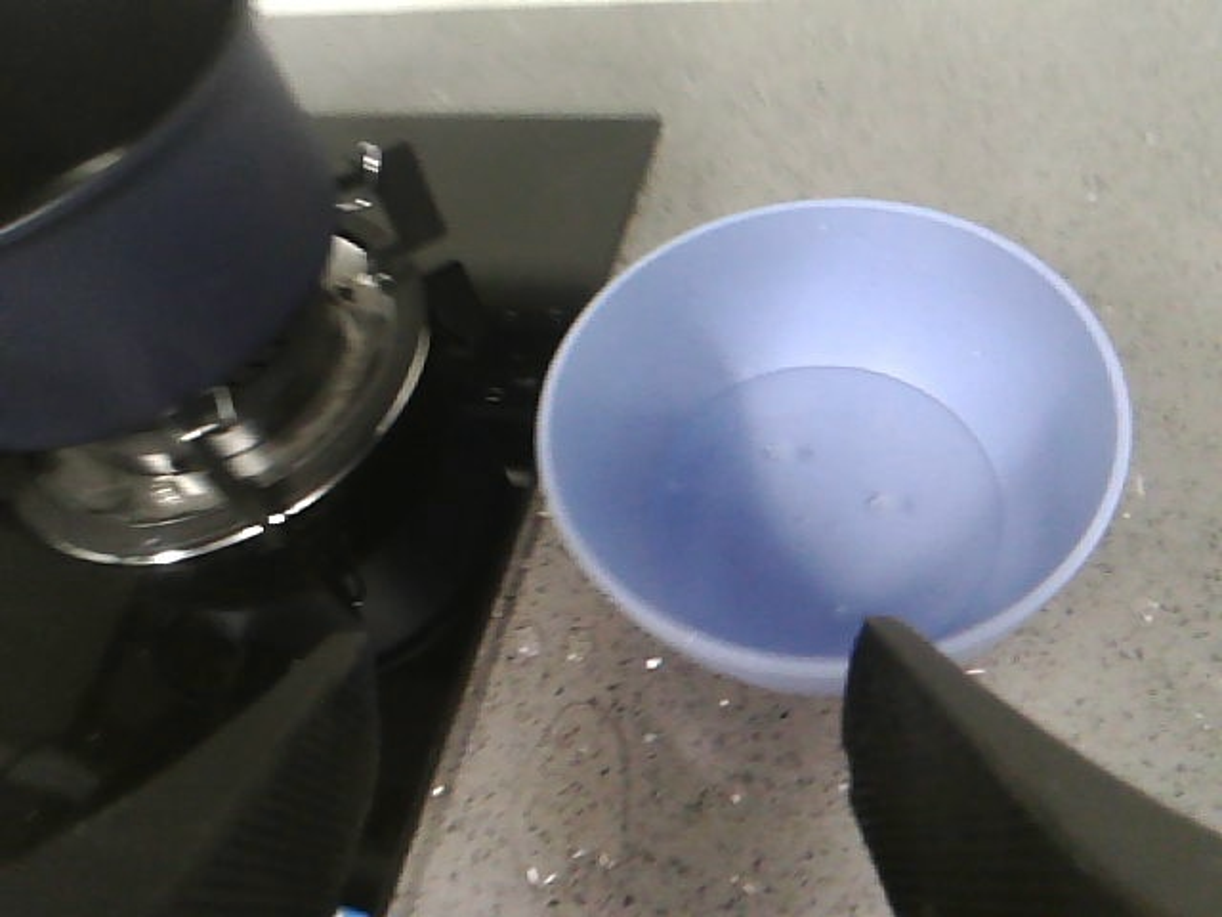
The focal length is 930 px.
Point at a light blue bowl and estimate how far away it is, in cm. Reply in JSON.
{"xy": [833, 411], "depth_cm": 31.2}
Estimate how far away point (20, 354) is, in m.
0.254
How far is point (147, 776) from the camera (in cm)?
29.2
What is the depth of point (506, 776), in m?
0.276
